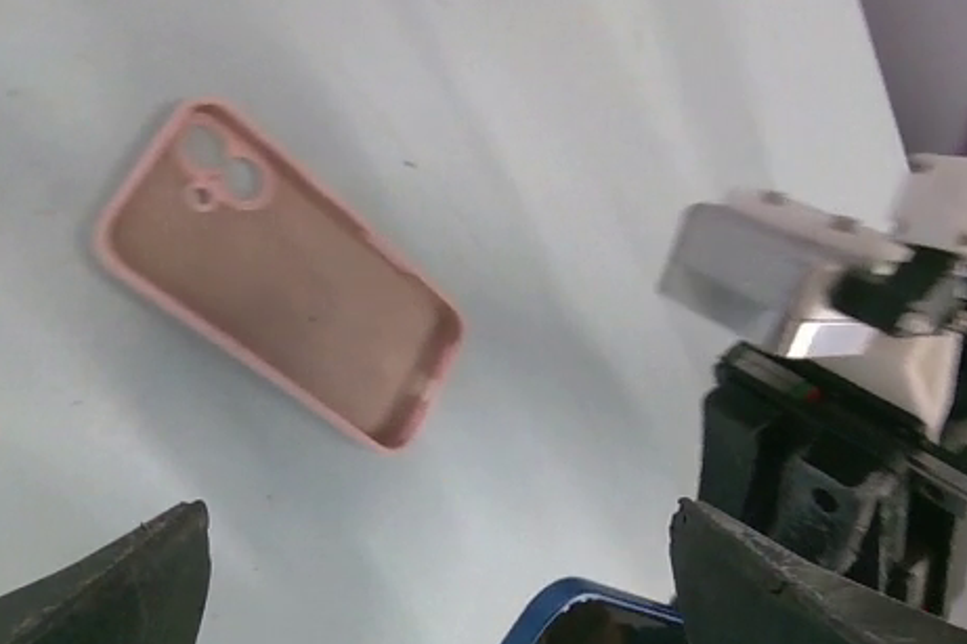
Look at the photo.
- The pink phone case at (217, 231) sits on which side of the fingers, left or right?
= left
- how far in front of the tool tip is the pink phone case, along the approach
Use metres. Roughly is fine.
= 0.16
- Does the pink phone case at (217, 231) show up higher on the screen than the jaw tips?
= yes
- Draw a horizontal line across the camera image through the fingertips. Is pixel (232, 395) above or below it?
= above
